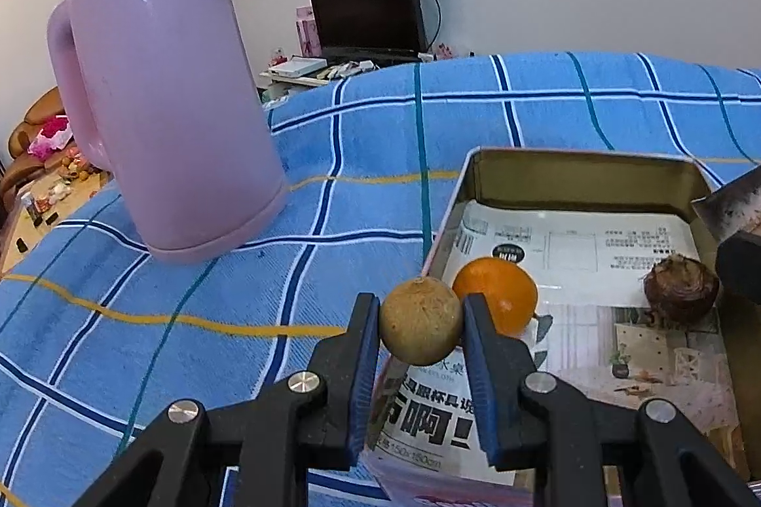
<question>Would the dark shrivelled fruit located at (680, 287) take up more of the picture if it were relocated to the small tan round fruit located at (421, 319)'s position?</question>
<answer>yes</answer>
<question>After rotating the frame by 180°, which direction from the dark shrivelled fruit located at (680, 287), right or left, would you look to find the small tan round fruit located at (421, 319)?</question>
<answer>right</answer>
<question>To make the small orange located at (509, 289) bump the dark shrivelled fruit located at (680, 287) by a sideways shove, should the shove go rightward or leftward, as the camera sees it?</question>
<answer>rightward</answer>
<question>Stitching this image onto the left end of a panorama, would the small orange located at (509, 289) sit nearer the stitch line than the far edge?</question>
<answer>yes</answer>
<question>If the two were slid sideways, each keeping its distance from the camera, until they overlapped in the picture, which of the small tan round fruit located at (421, 319) or the small orange located at (509, 289) would be on top?</question>
<answer>the small tan round fruit</answer>
